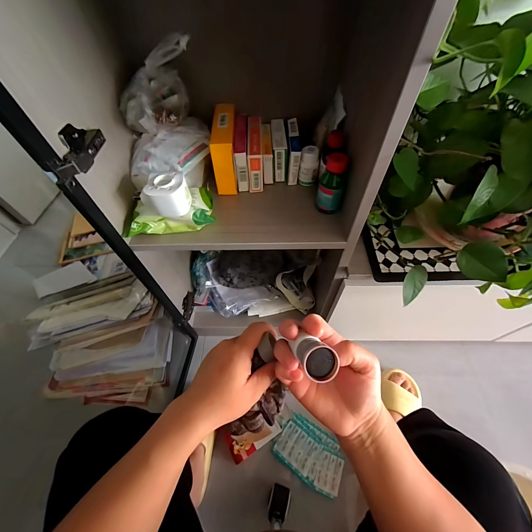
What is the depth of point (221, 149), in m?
0.459
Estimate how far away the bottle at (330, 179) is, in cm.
42.2
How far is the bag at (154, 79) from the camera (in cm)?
38.7
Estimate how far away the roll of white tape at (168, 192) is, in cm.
38.7
